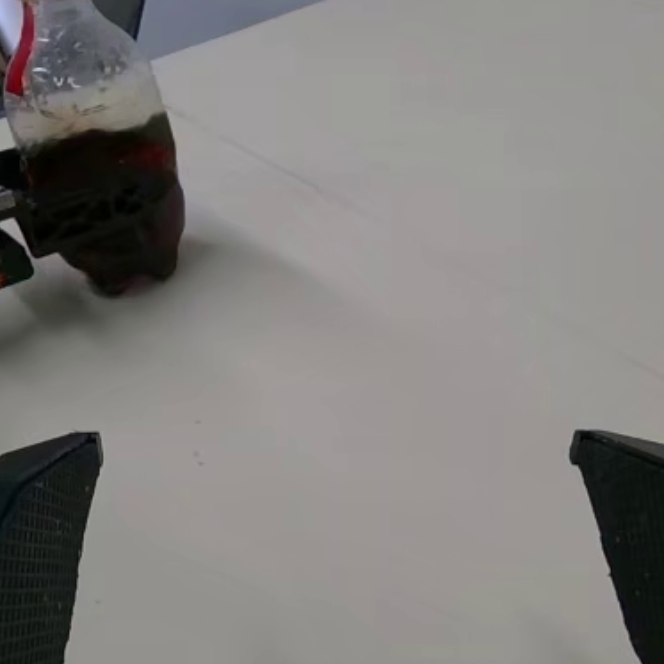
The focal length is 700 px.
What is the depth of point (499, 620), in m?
0.197
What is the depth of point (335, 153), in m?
0.440
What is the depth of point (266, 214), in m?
0.396
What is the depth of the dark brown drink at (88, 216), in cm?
32.7
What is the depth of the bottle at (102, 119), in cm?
30.4
